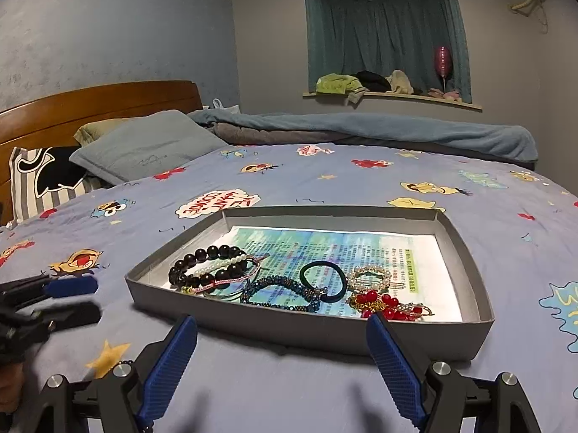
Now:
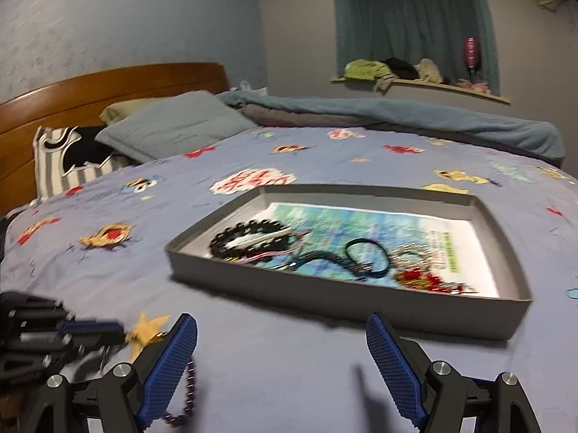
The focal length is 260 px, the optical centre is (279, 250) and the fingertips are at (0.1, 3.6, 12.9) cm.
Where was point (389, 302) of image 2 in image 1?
[340, 329]
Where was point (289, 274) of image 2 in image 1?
[238, 305]
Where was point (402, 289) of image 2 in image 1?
[353, 316]
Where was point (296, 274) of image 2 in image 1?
[246, 305]
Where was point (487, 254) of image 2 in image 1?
[450, 270]
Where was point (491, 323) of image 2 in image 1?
[450, 346]
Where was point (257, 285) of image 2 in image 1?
[210, 314]
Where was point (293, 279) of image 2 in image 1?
[243, 309]
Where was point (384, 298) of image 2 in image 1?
[334, 325]
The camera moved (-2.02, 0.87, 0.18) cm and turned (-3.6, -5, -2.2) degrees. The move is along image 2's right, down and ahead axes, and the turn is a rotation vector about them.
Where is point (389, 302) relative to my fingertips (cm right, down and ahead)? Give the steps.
In image 1: (340, 329)
Lens distortion: too large to triangulate
Depth by eye ≈ 14.0 cm
Right of the camera ≈ 6.4 cm
Down from the camera ≈ 3.0 cm
From the fingertips = (right, down, depth) - fingertips = (6.4, 3.0, 14.0) - (0.1, 3.6, 12.9) = (6.3, -0.6, 1.1) cm
Between the fingers? no
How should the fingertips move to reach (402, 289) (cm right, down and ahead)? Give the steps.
In image 1: (353, 316)
Lens distortion: too large to triangulate
Depth by eye ≈ 13.1 cm
Right of the camera ≈ 6.8 cm
Down from the camera ≈ 2.1 cm
From the fingertips = (right, down, depth) - fingertips = (6.8, 2.1, 13.1) - (0.1, 3.6, 12.9) = (6.7, -1.5, 0.2) cm
Between the fingers? no
